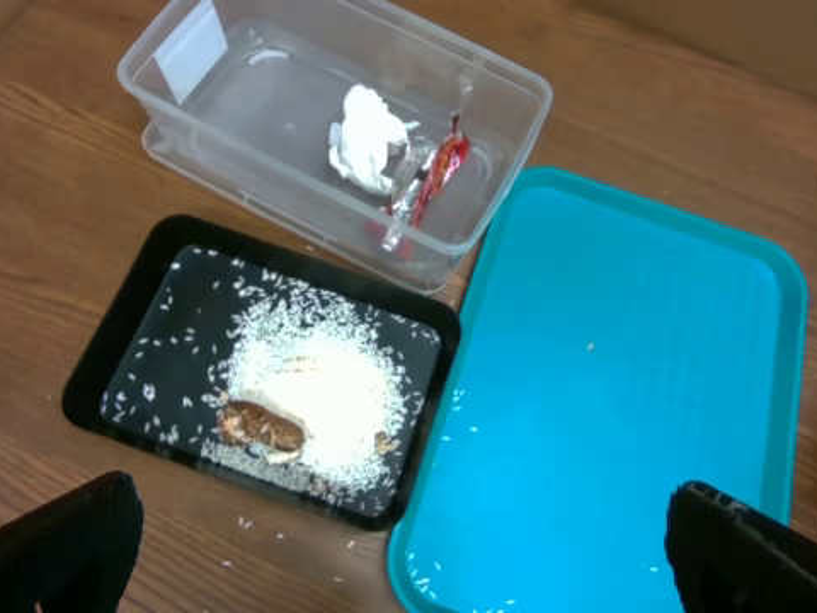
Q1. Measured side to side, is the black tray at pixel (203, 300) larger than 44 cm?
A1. nope

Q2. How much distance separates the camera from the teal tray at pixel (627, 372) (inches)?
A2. I'd say 19.1 in.

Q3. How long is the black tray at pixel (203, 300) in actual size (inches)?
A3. 10.9 in.

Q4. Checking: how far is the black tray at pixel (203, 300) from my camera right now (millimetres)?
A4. Estimated at 468 mm.

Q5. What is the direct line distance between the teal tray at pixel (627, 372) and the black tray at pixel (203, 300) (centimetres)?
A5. Best guess: 37.2 cm.

